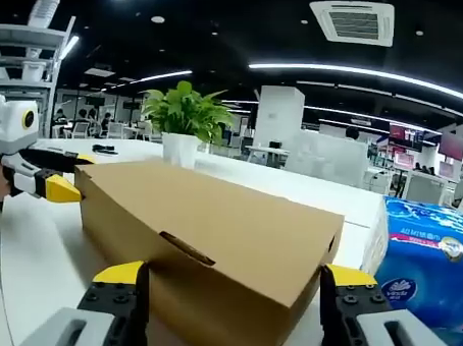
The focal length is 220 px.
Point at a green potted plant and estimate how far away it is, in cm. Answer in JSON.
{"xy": [188, 118], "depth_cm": 77.6}
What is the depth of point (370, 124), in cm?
434.7
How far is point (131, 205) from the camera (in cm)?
14.2
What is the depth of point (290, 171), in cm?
120.1
